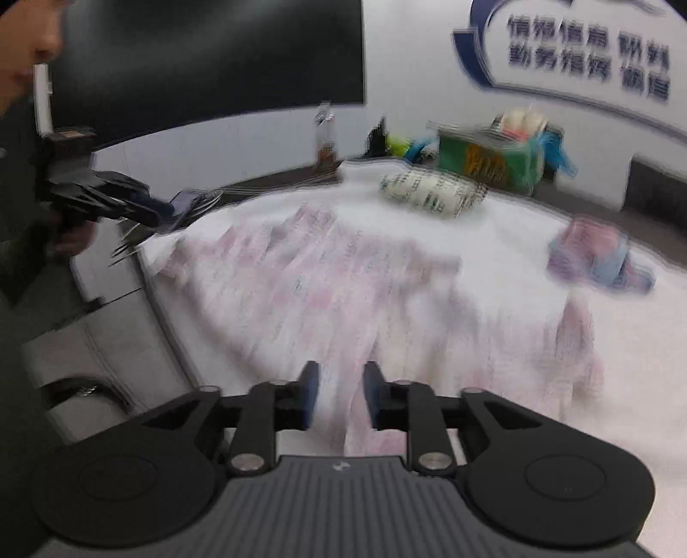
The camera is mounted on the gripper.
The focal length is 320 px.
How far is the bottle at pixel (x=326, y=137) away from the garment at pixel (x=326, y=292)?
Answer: around 0.71m
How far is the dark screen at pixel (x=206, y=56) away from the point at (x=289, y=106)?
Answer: around 0.74m
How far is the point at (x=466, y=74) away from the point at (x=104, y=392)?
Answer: around 3.09m
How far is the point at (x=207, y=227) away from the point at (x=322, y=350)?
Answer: around 0.37m
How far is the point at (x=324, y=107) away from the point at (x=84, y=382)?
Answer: around 0.91m
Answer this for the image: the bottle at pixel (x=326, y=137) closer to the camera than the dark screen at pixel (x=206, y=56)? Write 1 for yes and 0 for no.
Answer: 1
